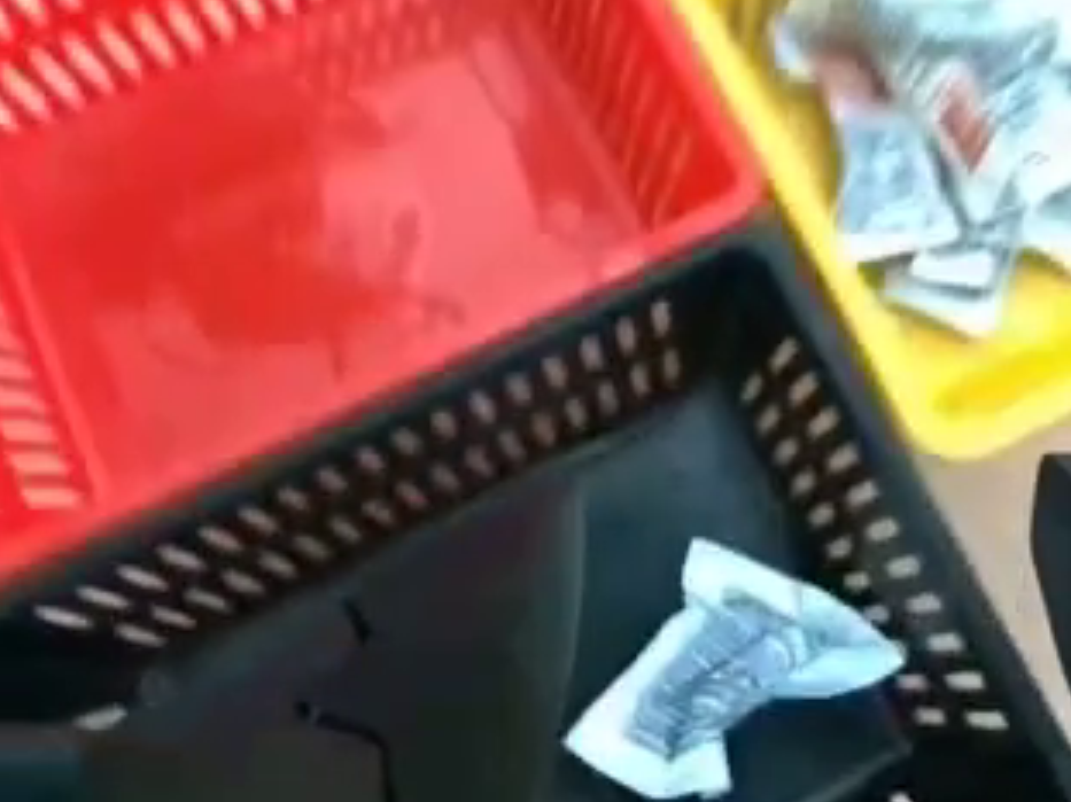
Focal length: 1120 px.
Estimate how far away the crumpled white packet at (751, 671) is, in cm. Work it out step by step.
Real span ≈ 4.4 cm
Opposite edges: (672, 796), (808, 584)
Span in pixels = √((808 - 672)² + (796 - 584)²) = 252 px
Distance from the camera = focal length · real span / span in pixels = 1120 · 4.4 / 252 = 19.6 cm
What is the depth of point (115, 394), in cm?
22.7
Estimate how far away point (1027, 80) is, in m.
0.23
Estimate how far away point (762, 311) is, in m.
0.19
